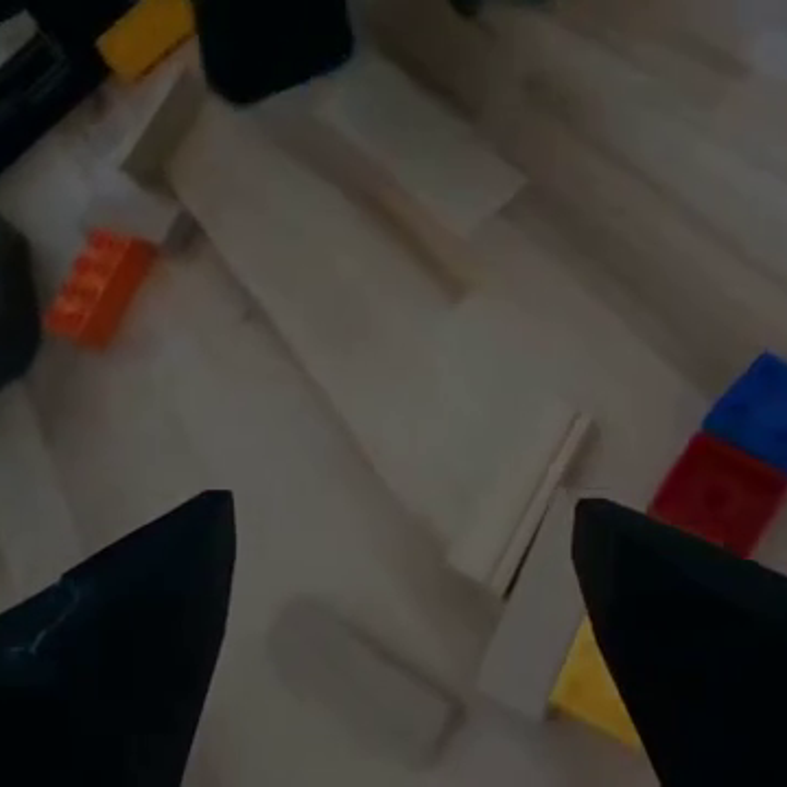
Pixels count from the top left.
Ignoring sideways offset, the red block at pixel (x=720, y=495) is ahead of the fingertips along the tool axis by 104 mm.
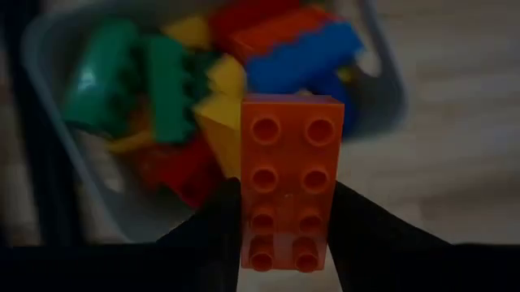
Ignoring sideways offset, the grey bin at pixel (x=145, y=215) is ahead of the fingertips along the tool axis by 41 mm.
